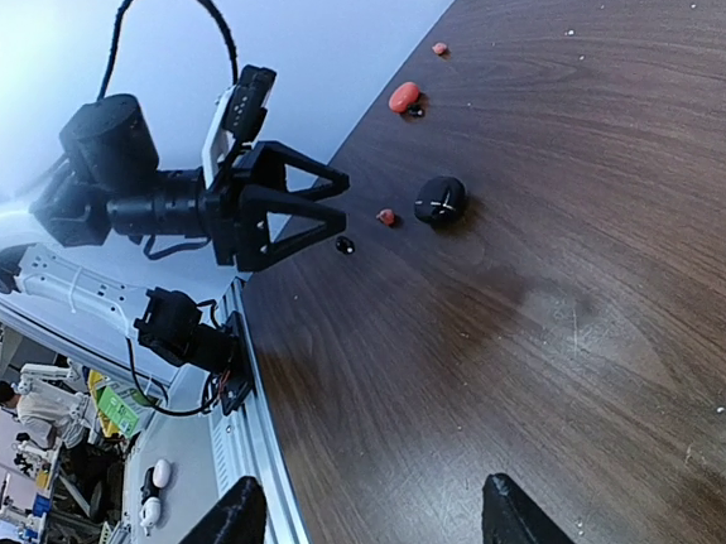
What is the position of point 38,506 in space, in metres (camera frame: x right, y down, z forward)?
(-2.530, 1.826, 2.315)

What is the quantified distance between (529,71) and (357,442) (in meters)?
0.39

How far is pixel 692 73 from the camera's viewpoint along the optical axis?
227mm

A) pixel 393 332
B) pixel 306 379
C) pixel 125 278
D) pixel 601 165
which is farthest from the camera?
pixel 125 278

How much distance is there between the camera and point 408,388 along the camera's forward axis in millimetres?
320

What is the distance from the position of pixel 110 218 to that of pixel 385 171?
32.6 centimetres

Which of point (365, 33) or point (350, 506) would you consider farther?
point (365, 33)

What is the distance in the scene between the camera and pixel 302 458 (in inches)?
14.79

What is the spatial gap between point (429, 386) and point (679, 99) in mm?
282

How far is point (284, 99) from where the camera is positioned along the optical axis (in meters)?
0.68

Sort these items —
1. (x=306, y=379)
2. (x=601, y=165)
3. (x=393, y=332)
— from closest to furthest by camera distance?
(x=601, y=165), (x=393, y=332), (x=306, y=379)

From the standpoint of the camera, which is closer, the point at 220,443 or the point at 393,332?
the point at 393,332

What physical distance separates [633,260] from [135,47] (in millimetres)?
724

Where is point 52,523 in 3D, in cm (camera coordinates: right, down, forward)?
(-234.5, 189.2, 224.7)

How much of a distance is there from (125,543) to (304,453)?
622 mm

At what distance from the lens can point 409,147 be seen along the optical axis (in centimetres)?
50.6

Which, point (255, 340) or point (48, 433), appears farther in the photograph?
point (48, 433)

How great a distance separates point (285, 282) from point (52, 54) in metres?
0.55

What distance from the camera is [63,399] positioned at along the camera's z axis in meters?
1.16

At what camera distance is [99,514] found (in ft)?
8.09

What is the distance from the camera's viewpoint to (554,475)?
0.20m

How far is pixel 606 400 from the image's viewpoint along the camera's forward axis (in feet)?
0.65

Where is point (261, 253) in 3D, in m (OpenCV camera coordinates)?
(-0.076, -0.014, 0.317)
